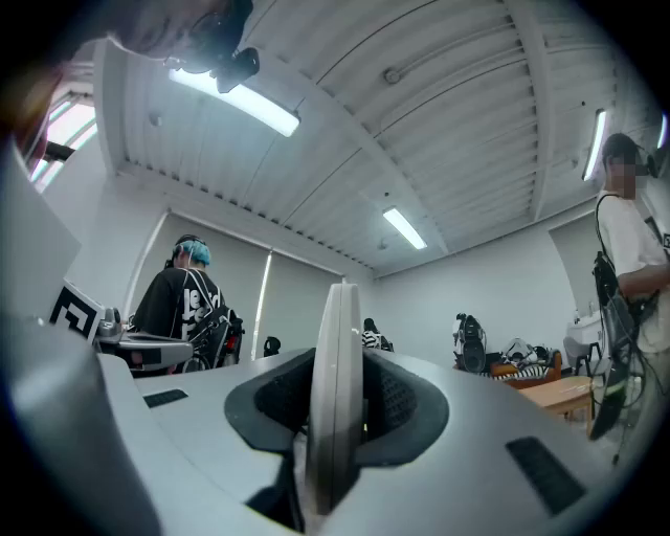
how much behind the spot at (249, 260) is the spot at (389, 232) Answer: My estimate is 0.41 metres.
So how far away from us is the spot at (462, 219) in this picture? Answer: Roughly 2.44 metres.
whats closer to the camera the spot at (349, 152) or the spot at (233, 232) Answer: The nearer one is the spot at (349, 152).
At what distance from the camera does the spot at (324, 205) appear? Answer: About 2.38 metres from the camera.
Estimate the true distance between the spot at (349, 152) and the spot at (361, 144). Answer: Somewhere around 0.27 metres.
